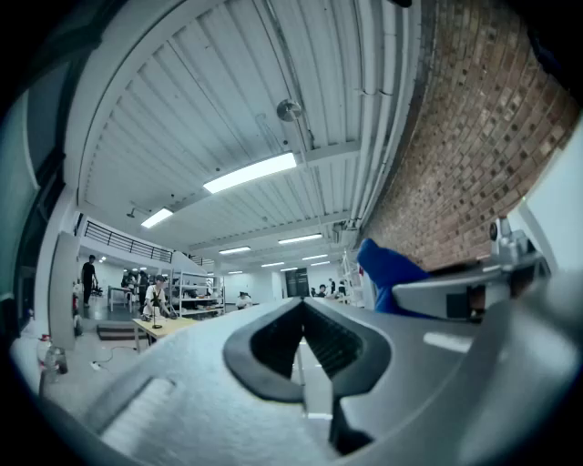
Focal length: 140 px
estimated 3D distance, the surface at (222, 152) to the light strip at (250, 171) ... 0.5 m
